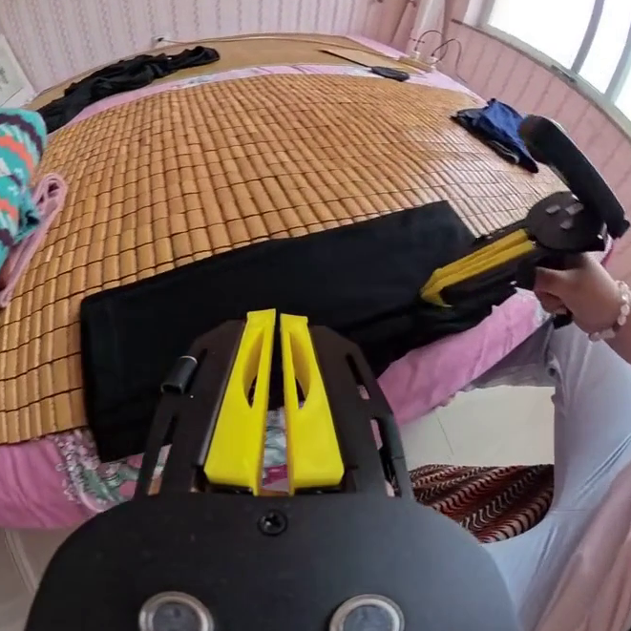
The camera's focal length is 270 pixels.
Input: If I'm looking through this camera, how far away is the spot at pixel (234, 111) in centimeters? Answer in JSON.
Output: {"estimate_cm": 54.9}
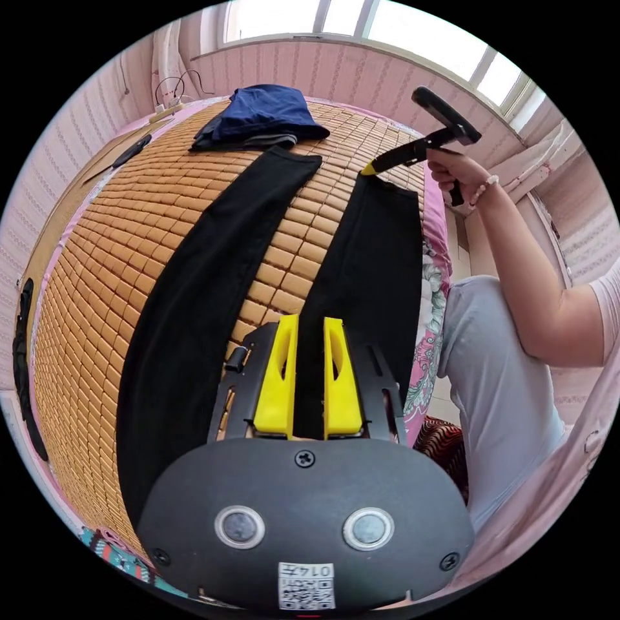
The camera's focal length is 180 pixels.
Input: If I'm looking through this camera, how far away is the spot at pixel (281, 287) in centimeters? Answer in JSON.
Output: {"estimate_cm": 22.5}
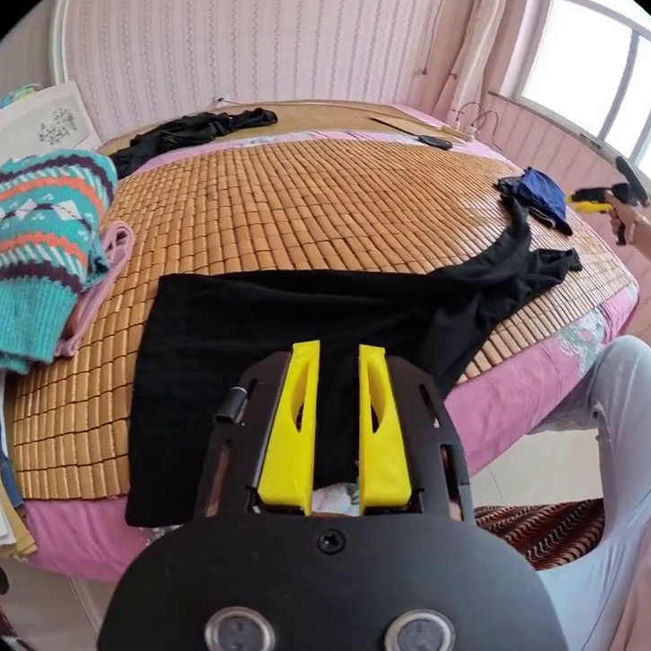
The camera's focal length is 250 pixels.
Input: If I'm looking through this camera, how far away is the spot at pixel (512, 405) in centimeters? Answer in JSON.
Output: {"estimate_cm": 29.2}
